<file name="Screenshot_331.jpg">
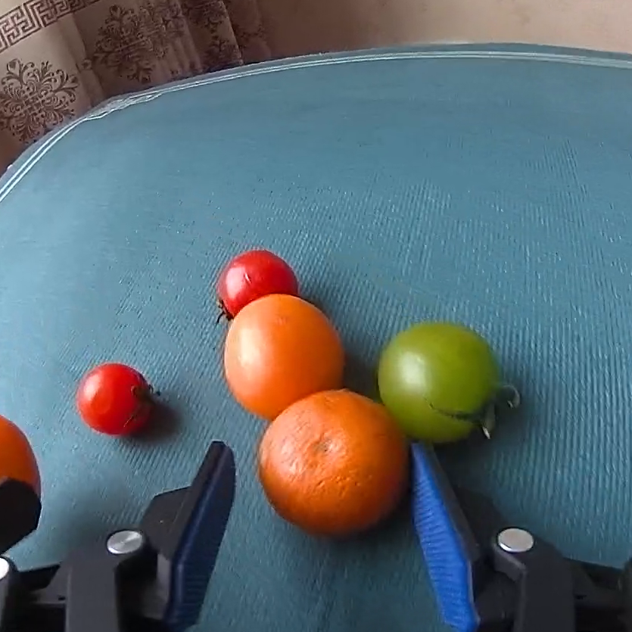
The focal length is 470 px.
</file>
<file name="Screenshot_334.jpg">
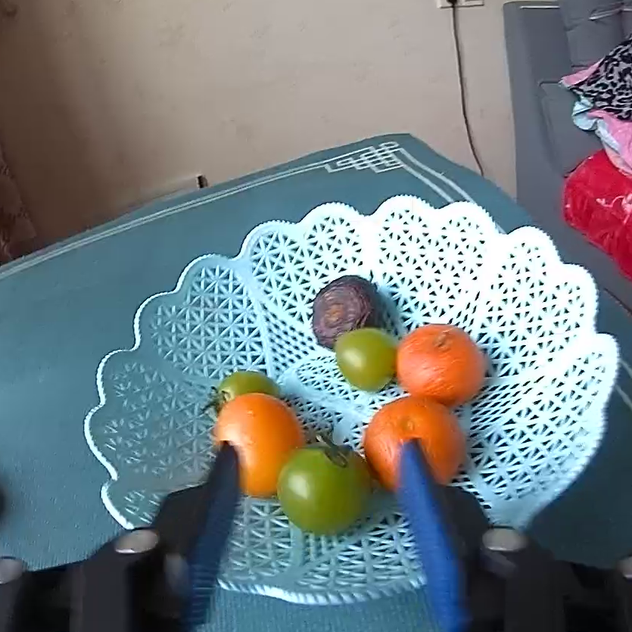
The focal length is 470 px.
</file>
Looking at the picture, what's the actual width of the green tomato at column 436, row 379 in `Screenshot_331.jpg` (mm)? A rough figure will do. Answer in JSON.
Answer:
{"value_mm": 34}
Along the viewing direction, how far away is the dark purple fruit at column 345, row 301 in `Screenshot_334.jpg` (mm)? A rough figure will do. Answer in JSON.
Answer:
{"value_mm": 236}
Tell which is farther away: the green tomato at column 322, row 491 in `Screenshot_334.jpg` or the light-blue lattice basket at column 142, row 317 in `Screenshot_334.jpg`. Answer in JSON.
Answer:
{"value": "light-blue lattice basket"}
